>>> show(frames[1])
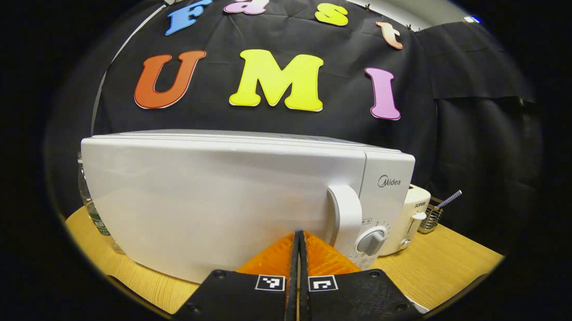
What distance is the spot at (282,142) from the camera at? Its depth is about 11.4 cm.
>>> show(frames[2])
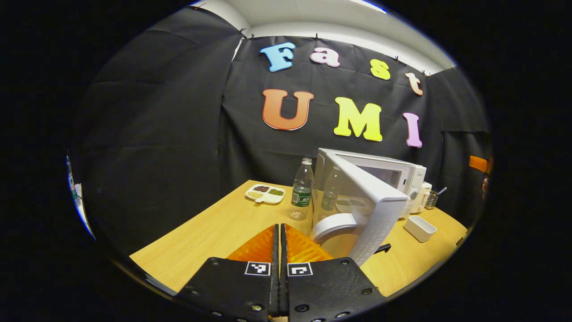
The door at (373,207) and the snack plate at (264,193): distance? approx 50.3 cm
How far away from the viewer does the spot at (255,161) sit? I'd estimate 81.7 cm.
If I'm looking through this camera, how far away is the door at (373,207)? That's 8.9 cm.
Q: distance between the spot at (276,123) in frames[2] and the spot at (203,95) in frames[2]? Around 45.5 cm, point to point.
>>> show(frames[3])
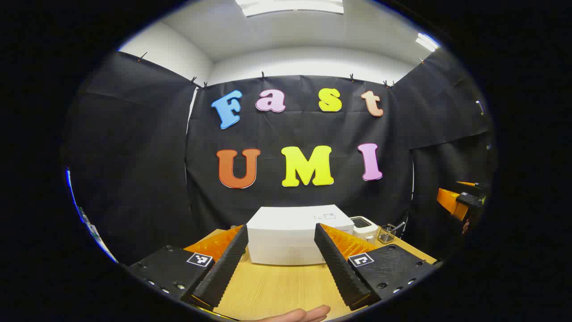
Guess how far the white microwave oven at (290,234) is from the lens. The depth is 41.2 cm.
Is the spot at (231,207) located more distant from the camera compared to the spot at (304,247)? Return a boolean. true
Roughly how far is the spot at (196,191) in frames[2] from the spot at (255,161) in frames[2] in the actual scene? roughly 39.2 cm
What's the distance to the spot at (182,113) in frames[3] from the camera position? About 79.9 cm.
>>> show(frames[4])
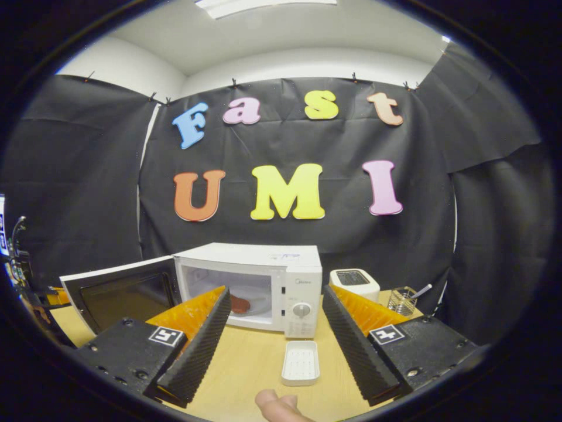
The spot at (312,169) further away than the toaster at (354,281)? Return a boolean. true
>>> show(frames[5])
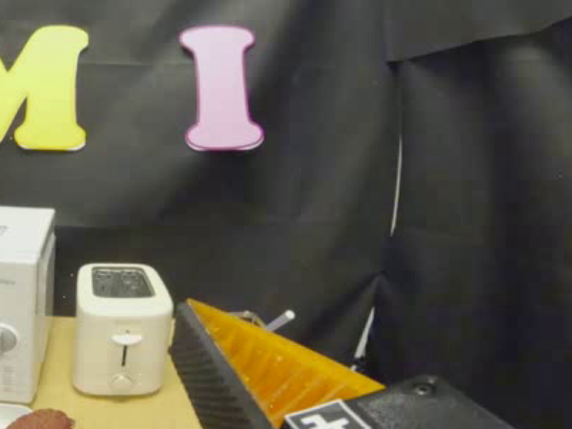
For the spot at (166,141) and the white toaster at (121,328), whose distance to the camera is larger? That's the spot at (166,141).
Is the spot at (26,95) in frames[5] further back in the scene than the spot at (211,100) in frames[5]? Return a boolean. false
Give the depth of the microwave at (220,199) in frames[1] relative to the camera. Its depth is about 11.0 cm.
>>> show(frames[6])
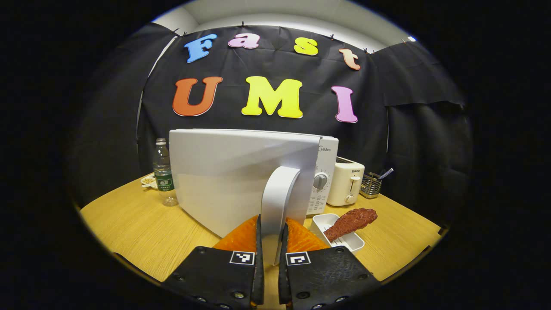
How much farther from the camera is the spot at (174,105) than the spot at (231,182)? That's about 44.1 cm.
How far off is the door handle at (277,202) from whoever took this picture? Approximately 10.1 cm.
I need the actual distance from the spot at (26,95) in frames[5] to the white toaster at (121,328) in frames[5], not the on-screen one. Around 60.9 cm, point to point.
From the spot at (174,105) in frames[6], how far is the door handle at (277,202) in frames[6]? They're about 84.6 cm apart.
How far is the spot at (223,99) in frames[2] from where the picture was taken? 75.8 cm or so.
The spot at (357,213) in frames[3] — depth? Maybe 80.8 cm.
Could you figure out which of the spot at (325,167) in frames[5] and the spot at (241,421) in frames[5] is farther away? I'd go with the spot at (325,167) in frames[5].
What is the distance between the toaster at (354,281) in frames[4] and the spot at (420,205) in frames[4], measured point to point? Estimated: 61.7 cm.
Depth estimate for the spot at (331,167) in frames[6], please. I'd estimate 29.2 cm.
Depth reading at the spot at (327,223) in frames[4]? That's 85.3 cm.
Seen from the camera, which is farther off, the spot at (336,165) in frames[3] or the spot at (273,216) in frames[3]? Farther: the spot at (336,165) in frames[3]
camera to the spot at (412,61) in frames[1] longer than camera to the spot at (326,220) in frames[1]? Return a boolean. true
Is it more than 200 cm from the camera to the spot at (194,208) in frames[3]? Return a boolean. false
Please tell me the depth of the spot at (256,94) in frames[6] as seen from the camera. Looks like 68.4 cm.
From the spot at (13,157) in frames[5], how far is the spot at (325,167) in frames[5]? Best guess: 69.5 cm.
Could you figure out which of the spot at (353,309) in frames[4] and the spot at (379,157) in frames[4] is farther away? The spot at (379,157) in frames[4] is deeper.
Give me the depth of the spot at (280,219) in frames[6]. 10.1 cm.
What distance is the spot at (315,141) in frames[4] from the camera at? Somewhere near 90.7 cm.
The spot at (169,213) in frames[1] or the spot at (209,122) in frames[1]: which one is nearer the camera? Closer: the spot at (169,213) in frames[1]
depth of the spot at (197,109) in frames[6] Roughly 63.2 cm.
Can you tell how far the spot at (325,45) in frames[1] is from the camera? That's 54.3 cm.
